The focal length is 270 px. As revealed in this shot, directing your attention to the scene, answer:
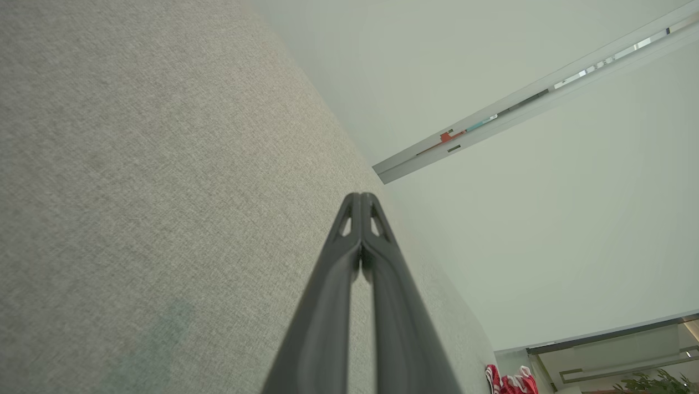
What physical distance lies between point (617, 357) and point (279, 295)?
4384 millimetres

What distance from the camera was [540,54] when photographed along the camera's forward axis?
57.8 cm

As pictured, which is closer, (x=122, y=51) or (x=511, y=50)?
(x=122, y=51)

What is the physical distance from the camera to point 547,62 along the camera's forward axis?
0.585m

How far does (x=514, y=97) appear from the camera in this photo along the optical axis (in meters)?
0.638

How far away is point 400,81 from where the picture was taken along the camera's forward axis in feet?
2.161

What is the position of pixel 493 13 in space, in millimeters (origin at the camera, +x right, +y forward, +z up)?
(307, 551, 391)

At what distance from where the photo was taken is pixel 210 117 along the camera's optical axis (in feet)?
0.674

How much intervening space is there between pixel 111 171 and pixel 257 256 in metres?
0.099

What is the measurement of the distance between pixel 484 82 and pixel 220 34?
0.593 meters

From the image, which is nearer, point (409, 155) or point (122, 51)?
point (122, 51)

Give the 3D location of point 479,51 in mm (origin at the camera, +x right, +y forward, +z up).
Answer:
(295, 595, 330)

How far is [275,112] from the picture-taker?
278mm

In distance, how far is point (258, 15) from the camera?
353 millimetres

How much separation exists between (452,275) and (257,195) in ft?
3.086

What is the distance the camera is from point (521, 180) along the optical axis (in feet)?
2.456
